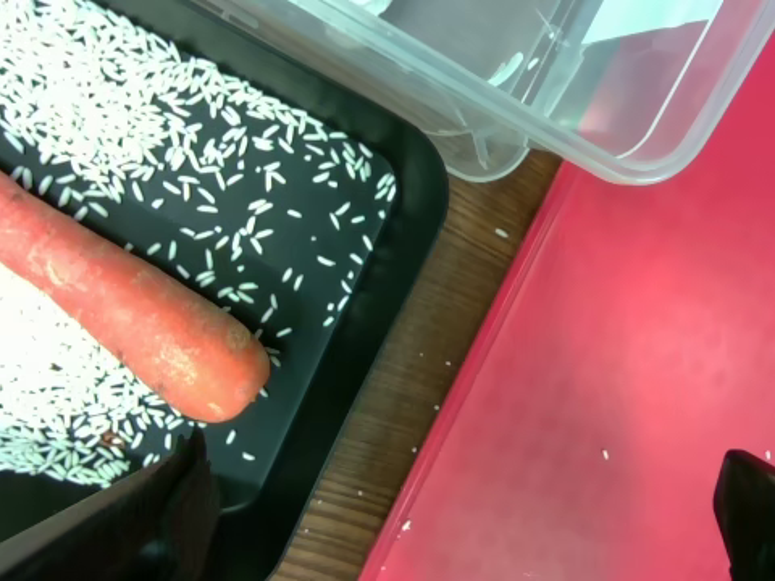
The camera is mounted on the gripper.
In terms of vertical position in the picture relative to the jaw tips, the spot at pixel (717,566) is further down.
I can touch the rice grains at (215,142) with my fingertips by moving 3.5 inches to the left, 1.5 inches up and 4.6 inches forward.
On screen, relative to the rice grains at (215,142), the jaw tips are lower.
